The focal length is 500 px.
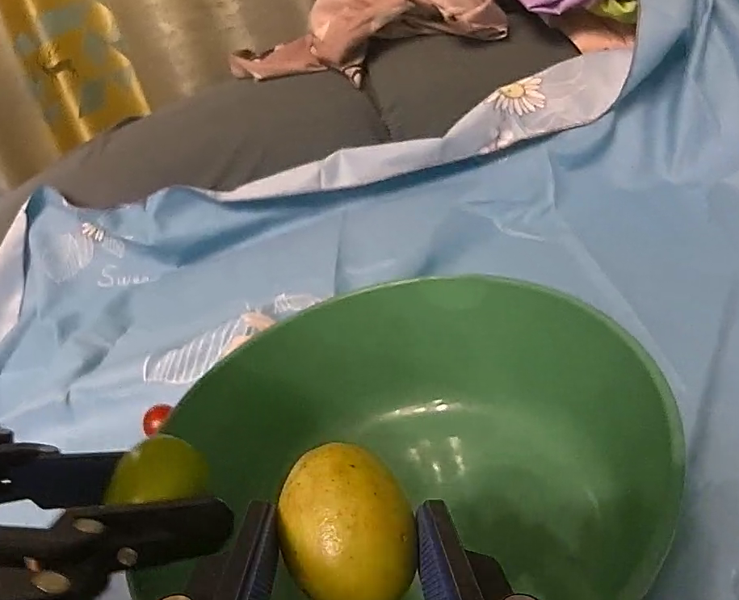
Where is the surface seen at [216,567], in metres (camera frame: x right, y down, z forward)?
(-0.030, 0.052, 0.084)

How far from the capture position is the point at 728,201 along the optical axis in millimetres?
399

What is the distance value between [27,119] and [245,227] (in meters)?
0.79

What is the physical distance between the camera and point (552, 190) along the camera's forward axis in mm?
451

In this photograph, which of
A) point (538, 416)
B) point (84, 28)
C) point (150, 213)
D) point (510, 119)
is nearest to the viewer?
point (538, 416)

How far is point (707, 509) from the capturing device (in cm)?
17.4

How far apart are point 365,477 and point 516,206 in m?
0.38

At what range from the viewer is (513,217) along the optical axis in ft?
1.43

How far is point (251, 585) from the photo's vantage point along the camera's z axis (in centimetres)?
7.9

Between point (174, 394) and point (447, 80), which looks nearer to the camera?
point (174, 394)

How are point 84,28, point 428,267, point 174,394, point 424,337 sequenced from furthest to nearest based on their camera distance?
1. point 84,28
2. point 428,267
3. point 174,394
4. point 424,337

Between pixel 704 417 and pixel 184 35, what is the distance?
1.08 metres

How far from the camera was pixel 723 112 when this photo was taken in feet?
1.44

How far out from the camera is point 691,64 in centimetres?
44.4

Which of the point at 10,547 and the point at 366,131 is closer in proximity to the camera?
the point at 10,547

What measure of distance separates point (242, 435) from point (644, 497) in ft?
0.60

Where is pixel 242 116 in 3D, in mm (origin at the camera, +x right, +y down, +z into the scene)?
(-160, -244, 606)

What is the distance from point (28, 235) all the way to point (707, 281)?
79.4cm

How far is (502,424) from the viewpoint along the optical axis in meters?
0.23

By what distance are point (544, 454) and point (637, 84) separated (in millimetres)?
450

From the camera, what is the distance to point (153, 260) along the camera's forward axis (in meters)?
0.61

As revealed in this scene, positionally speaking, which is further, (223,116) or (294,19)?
(294,19)

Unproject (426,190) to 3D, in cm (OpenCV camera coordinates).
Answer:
(6.4, -12.6, 55.6)
